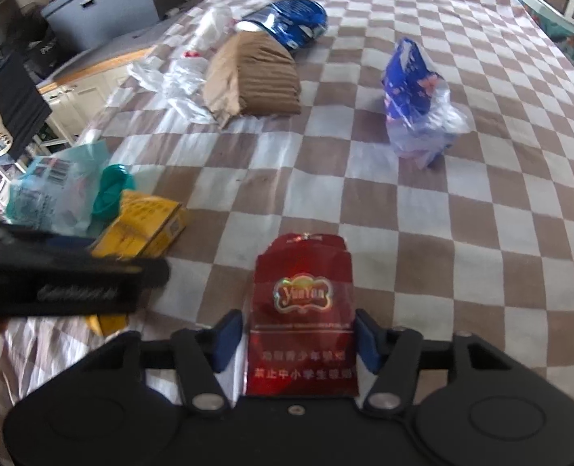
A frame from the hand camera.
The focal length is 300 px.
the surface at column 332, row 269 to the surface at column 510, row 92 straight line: 309 millimetres
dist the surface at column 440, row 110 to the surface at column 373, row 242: 96 millimetres
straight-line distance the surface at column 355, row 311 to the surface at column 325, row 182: 104 millimetres
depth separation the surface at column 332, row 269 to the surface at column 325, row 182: 74 millimetres
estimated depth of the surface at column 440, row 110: 160 millimetres
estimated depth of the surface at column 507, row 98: 235 millimetres
